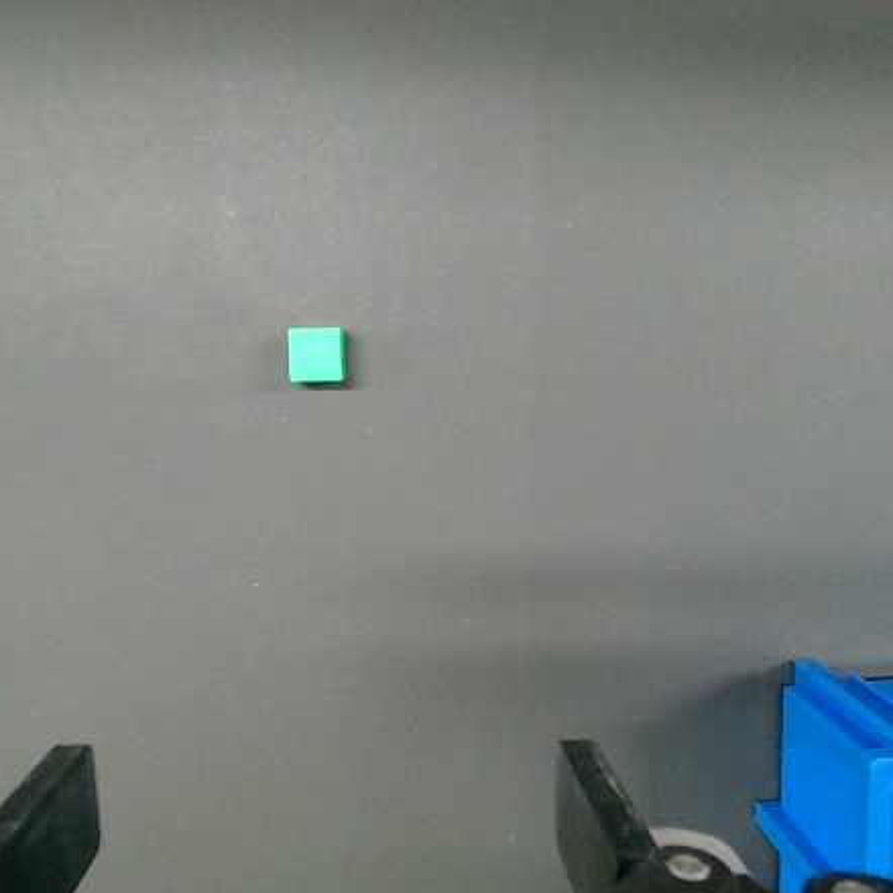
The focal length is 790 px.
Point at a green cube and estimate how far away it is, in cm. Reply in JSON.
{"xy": [316, 346], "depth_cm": 54.0}
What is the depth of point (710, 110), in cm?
53.6
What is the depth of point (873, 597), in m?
0.588
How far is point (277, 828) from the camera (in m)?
0.633
